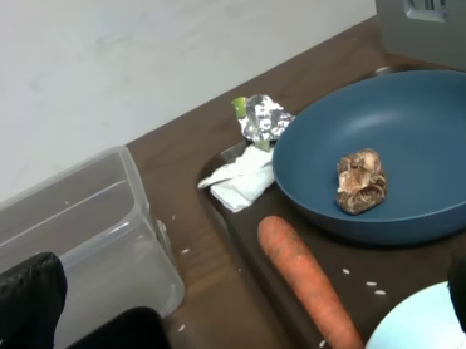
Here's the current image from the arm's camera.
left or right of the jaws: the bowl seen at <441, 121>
right
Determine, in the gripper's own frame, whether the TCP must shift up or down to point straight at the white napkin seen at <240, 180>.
down
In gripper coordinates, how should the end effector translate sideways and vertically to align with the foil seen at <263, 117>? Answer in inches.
0.2 right, 4.8 down
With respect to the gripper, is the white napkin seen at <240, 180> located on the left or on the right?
left
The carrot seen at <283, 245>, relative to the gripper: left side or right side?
right
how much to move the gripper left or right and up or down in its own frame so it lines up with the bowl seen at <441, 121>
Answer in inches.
6.7 right, 3.5 down
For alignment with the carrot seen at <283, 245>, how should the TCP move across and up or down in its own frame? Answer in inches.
0.7 right, 5.3 down
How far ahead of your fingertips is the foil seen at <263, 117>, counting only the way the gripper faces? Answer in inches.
13.9
